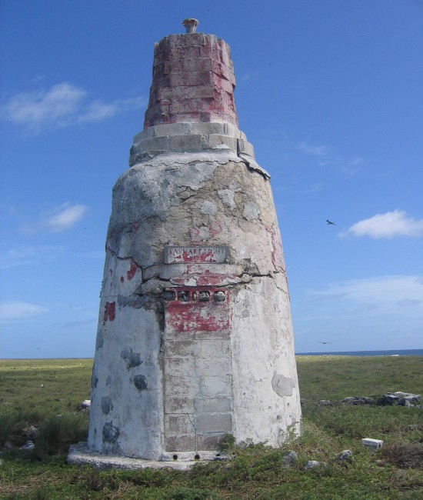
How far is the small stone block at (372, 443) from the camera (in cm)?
678.5
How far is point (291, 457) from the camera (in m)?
5.793
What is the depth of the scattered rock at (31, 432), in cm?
878.9
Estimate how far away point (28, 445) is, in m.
7.793
